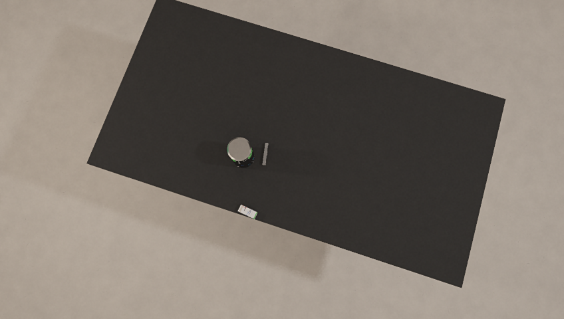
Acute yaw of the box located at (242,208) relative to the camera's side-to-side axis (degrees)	25
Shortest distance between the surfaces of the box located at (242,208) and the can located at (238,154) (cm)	10.9
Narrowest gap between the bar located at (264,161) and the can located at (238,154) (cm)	2.7
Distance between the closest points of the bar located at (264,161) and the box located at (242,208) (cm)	13.3
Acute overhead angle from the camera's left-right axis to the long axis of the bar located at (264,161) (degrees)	83
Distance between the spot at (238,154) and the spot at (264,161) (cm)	12.8
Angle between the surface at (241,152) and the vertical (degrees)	90
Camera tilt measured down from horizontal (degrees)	79
